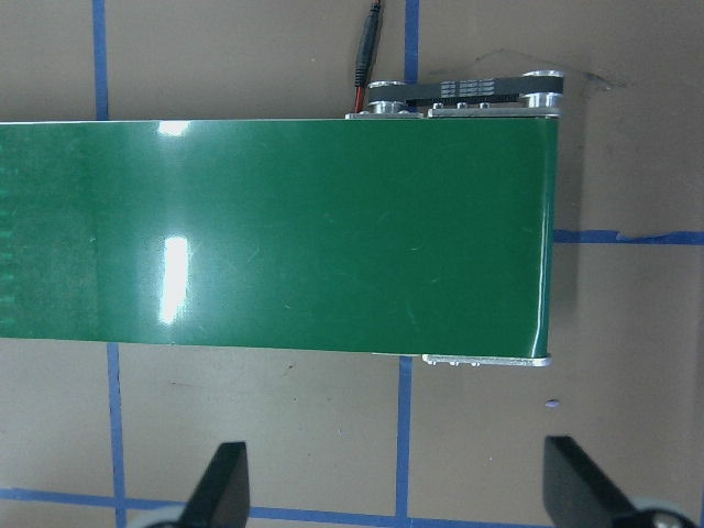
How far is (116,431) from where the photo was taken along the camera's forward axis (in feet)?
1.432

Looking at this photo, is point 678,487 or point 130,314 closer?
point 130,314

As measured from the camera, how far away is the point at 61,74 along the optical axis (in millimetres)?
403

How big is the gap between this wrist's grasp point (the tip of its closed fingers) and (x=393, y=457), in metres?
0.277

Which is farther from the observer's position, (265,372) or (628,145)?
(265,372)

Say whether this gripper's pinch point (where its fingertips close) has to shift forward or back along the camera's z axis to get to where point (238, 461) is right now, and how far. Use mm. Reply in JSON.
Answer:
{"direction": "back", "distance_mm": 26}

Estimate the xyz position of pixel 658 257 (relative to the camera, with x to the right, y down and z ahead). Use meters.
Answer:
(0.224, -0.002, 0.379)

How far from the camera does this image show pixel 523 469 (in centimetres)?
40.8

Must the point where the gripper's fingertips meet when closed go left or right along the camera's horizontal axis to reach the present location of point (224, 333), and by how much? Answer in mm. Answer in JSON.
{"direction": "left", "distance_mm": 101}

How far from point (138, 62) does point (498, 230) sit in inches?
11.98

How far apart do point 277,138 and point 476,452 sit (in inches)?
11.37

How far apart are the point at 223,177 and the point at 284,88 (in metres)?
0.101

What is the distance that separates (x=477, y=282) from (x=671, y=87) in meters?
0.207

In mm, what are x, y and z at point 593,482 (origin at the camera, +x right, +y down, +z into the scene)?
(55, 52, 119)

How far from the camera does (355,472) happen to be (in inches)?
16.62

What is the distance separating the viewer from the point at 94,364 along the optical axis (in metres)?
0.431

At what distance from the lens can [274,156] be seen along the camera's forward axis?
0.329 m

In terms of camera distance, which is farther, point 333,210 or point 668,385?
point 668,385

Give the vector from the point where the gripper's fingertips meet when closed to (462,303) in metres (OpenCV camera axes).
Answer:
(0.056, -0.033, 0.168)

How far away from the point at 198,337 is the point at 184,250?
6.0 cm

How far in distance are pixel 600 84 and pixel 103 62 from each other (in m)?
0.378

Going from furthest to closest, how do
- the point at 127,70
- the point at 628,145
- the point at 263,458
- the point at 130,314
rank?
1. the point at 263,458
2. the point at 127,70
3. the point at 628,145
4. the point at 130,314

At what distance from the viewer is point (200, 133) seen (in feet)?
1.086

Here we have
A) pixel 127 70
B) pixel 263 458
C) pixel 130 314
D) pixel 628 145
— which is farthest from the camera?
pixel 263 458

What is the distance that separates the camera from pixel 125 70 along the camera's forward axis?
398 millimetres

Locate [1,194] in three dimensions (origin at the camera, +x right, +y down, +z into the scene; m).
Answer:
(-0.245, -0.046, 0.347)

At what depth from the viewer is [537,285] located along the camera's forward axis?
1.060 feet
